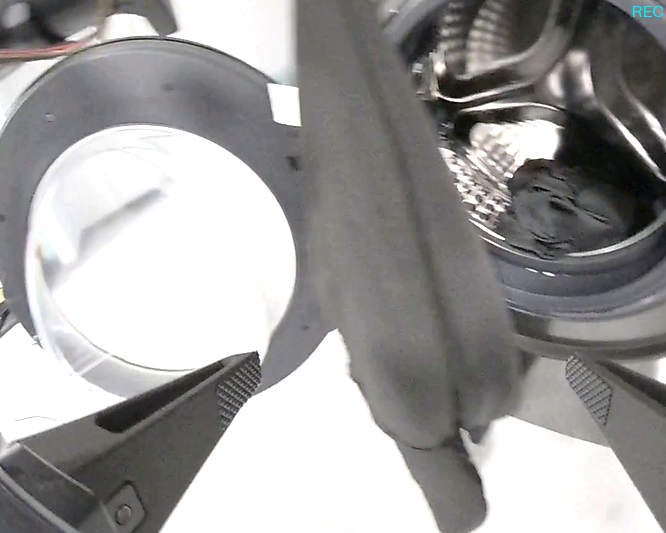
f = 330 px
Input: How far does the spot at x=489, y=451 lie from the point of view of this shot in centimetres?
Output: 47.9
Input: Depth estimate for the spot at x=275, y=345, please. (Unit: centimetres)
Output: 42.5
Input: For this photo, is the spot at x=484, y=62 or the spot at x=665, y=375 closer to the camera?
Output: spot at x=665, y=375
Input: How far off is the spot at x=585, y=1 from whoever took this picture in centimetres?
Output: 24.3
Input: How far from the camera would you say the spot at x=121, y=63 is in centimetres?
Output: 24.8
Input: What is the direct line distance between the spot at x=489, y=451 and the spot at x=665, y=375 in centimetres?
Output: 32.8
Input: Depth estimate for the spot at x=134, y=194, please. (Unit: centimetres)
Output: 30.2
